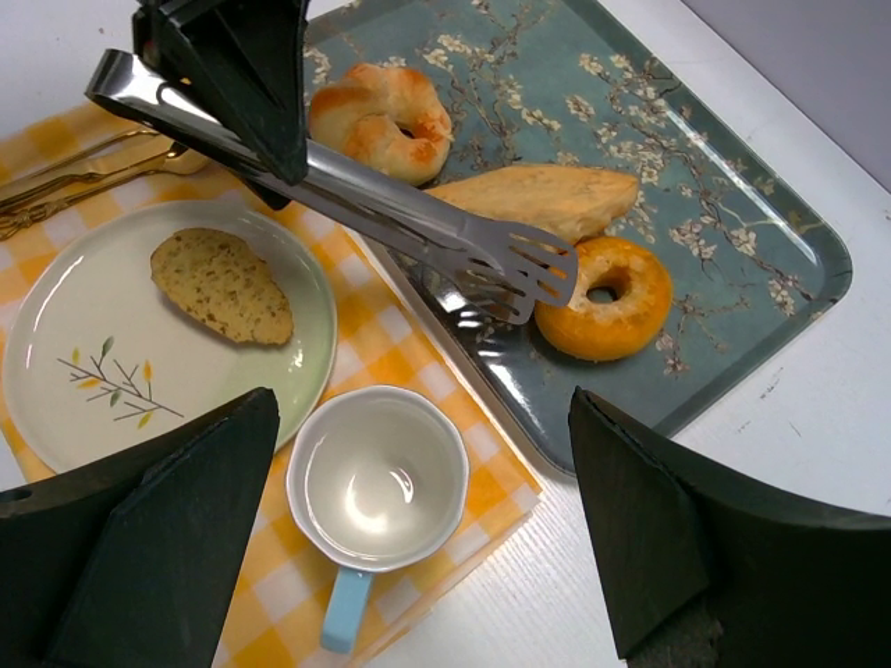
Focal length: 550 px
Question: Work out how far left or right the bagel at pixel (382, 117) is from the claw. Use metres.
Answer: 0.043 left

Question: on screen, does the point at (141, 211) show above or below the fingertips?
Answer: above

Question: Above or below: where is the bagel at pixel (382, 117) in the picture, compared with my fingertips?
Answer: above

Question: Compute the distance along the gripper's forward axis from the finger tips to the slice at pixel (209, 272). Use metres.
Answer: 0.178

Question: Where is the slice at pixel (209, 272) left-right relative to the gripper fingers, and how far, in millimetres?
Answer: 150 left

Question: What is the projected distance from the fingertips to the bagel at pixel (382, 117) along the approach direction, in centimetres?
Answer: 30.1

